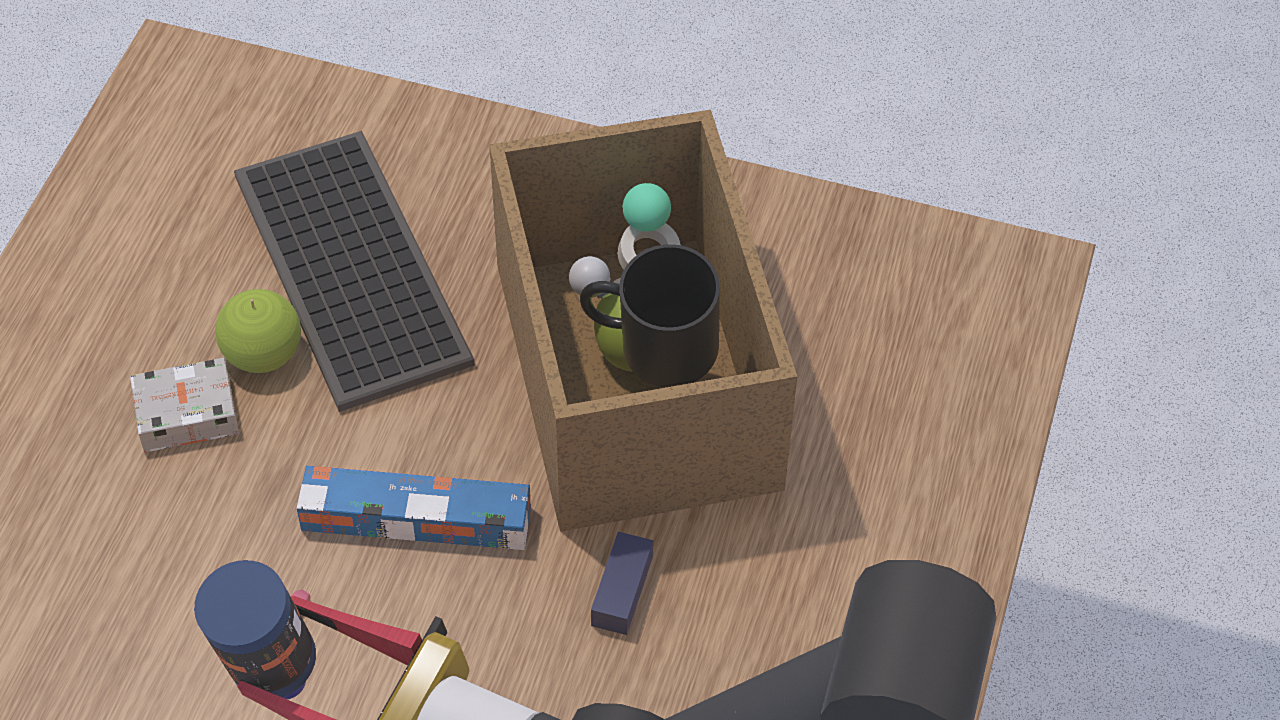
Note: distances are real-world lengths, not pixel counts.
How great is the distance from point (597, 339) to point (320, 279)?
273 millimetres

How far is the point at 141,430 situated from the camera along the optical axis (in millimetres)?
1978

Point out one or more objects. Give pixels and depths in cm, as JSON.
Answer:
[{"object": "box", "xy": [414, 507], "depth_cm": 192.5}]

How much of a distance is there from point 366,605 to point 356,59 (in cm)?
140.5

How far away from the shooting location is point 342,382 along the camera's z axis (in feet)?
6.649

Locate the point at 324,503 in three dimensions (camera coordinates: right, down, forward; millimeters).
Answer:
(-268, 122, 1927)

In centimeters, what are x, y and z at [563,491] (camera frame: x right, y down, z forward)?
(-6.4, 11.0, 190.7)

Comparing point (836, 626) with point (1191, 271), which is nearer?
point (836, 626)

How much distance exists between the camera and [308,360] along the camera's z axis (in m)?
2.062

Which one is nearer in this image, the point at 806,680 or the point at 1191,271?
the point at 806,680

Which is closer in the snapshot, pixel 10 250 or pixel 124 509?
pixel 124 509

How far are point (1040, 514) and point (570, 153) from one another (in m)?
0.971

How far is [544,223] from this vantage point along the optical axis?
2077mm

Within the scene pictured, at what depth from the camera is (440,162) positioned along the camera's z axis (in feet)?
7.232

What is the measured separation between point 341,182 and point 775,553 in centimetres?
56.7

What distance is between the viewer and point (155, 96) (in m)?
2.252

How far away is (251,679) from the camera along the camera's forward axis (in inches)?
62.57

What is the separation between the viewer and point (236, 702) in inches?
73.07
